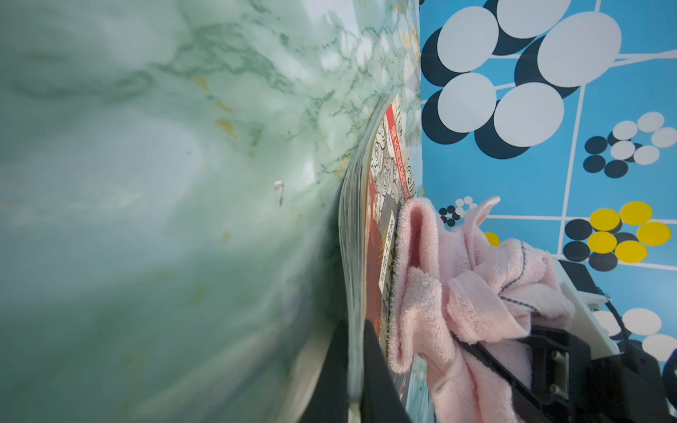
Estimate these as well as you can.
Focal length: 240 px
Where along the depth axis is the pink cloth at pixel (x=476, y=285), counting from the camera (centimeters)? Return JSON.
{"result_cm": 16.7}

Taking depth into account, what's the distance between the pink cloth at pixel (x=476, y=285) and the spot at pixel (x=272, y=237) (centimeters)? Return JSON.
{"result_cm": 15.3}

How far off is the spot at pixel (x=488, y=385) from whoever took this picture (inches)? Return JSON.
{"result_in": 5.9}

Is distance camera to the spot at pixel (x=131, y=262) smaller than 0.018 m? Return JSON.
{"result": false}

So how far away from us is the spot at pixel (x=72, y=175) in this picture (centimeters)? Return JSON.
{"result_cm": 3.6}

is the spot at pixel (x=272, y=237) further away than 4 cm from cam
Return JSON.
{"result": true}

